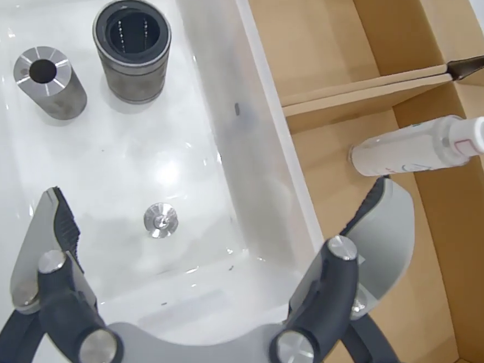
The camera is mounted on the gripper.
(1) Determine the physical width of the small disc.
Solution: About 1.2 inches across.
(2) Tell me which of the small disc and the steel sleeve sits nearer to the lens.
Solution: The steel sleeve, by the look of it.
